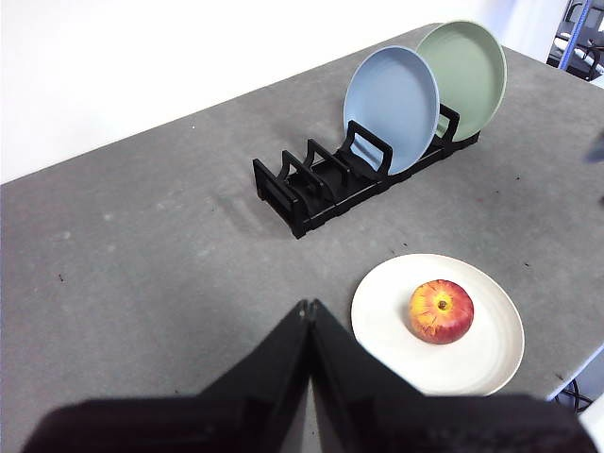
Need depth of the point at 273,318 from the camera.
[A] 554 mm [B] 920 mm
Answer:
[A]
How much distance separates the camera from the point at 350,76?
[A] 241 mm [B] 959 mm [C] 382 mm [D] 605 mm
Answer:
[B]
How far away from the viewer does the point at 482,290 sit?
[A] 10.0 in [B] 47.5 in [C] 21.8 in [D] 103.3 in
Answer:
[C]
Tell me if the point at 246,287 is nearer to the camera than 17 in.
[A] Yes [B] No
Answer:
[B]
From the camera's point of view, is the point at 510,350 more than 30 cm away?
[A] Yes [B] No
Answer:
[A]
